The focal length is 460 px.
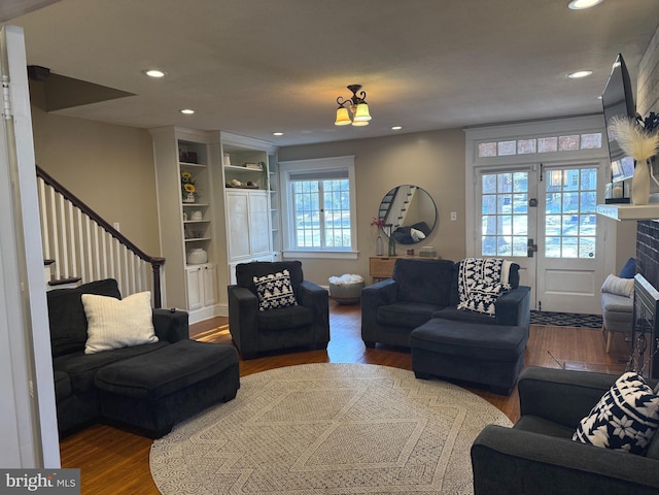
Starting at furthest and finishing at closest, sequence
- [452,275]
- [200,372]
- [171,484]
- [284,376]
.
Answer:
[452,275], [284,376], [200,372], [171,484]

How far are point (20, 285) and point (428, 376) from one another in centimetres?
305

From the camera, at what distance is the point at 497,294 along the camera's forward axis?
405 centimetres

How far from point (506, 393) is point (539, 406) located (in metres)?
1.31

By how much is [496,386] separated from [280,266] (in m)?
2.39

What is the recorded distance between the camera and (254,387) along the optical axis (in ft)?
11.9

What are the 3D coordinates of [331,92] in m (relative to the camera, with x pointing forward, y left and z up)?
(3.90, -0.01, 1.31)

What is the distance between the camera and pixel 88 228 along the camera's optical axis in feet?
13.4

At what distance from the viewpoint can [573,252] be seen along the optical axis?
5.61 m

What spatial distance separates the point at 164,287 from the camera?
473cm

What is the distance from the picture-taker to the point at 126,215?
5.36 metres

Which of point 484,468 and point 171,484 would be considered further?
point 171,484

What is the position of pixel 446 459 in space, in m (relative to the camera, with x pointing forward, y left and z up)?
(2.51, -0.63, -1.15)

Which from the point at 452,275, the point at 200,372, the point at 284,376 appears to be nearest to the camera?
the point at 200,372

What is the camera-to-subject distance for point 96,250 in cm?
415

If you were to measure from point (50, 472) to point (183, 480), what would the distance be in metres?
1.27

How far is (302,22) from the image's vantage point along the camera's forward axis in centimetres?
243

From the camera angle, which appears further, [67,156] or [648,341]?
[67,156]

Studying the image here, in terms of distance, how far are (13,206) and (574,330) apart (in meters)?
5.25

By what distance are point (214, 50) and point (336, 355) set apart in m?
2.81

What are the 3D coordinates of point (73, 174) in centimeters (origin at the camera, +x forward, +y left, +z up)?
(483, 267, 76)

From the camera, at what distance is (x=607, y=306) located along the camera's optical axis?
4066 mm

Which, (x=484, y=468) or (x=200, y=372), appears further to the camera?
(x=200, y=372)
